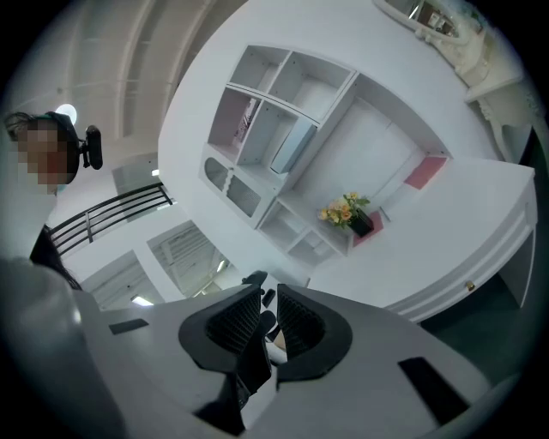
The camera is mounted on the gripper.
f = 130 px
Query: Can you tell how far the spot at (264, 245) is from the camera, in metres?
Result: 1.313 metres
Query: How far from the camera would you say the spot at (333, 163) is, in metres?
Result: 0.706 metres
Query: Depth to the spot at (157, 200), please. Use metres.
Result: 2.105 metres
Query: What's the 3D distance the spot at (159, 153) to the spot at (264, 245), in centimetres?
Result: 259.5 centimetres
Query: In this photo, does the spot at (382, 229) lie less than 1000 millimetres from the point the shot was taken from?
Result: yep
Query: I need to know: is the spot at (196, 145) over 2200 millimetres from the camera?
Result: nope
